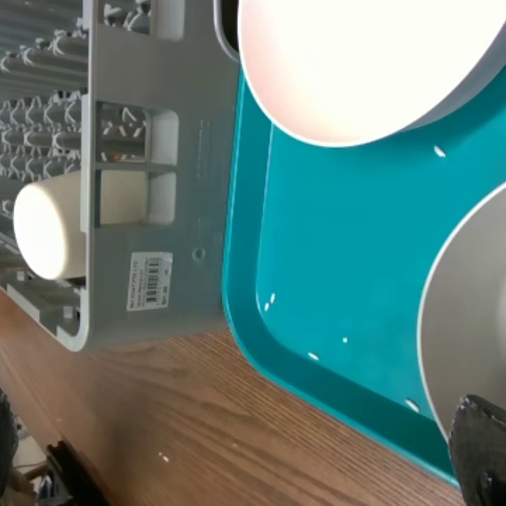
To point right at the white bowl at pixel (364, 68), I need to shift 2.3 in to the right and 2.4 in up.
The approach-axis offset between the TCP and the white bowl at pixel (364, 68) is 5.9 in.
